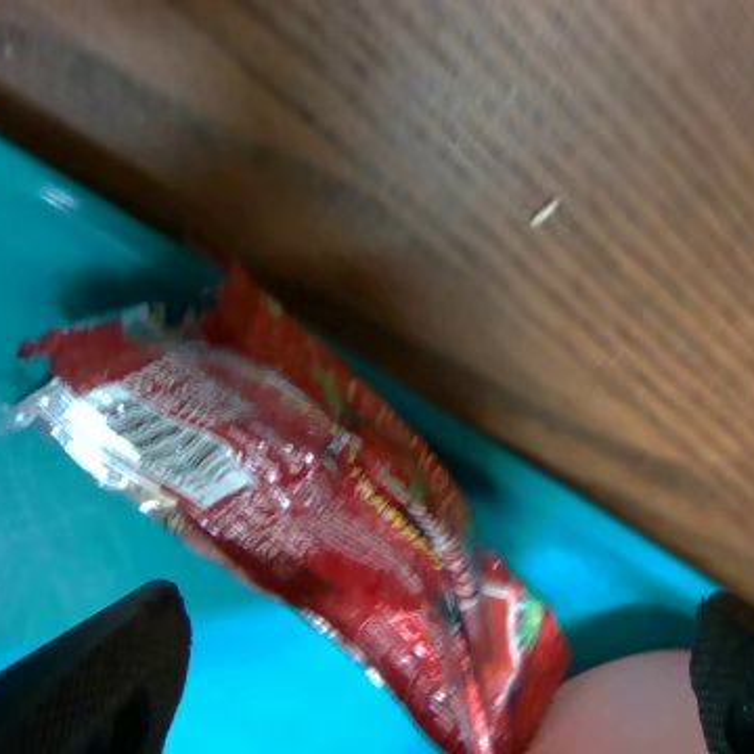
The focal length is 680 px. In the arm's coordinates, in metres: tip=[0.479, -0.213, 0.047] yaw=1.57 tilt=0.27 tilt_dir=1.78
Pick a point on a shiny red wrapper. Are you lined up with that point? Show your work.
Shiny red wrapper: at (296, 522)
Where the gripper would land: (403, 524)
Offset right in the image ~ -0.018 m
Offset up in the image ~ 0.003 m
Image right, in the arm's axes = (cos(yaw), sin(yaw)) = (cos(1.57), sin(1.57)) = (0.001, 1.000)
Image up, in the arm's axes = (-sin(yaw), cos(yaw)) = (-1.000, 0.001)
Move = offset right * image right + offset up * image up = -0.018 * (0.001, 1.000) + 0.003 * (-1.000, 0.001) = (-0.003, -0.018) m
Target = tip + move = (0.479, -0.213) + (-0.003, -0.018) = (0.476, -0.231) m
Distance to move = sqrt((-0.003)**2 + (-0.018)**2) = 0.018 m
Lined up (within 0.02 m)? 0.018 < 0.02, so yes
